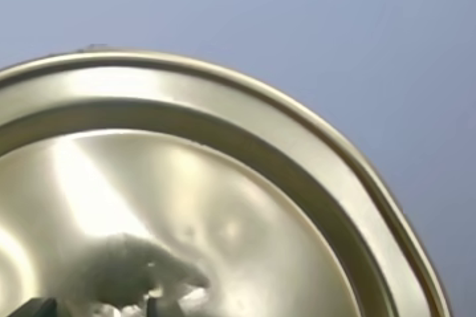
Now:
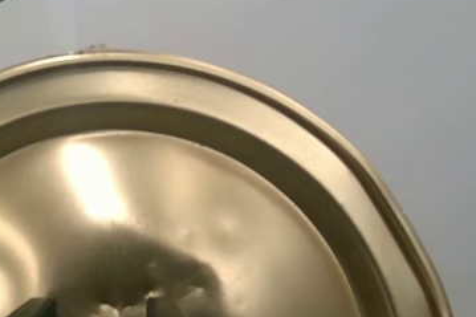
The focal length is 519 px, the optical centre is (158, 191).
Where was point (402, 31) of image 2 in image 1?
out of view
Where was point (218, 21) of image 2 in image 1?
out of view
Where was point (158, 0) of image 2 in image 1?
out of view
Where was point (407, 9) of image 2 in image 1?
out of view
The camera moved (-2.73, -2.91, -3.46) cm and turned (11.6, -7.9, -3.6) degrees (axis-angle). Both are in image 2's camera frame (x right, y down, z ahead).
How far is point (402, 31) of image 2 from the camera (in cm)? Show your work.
Match in image 1: out of view, so can't triangulate
Depth ≈ 35.1 cm
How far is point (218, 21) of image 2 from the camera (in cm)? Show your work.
Match in image 1: out of view, so can't triangulate
Depth ≈ 36.2 cm
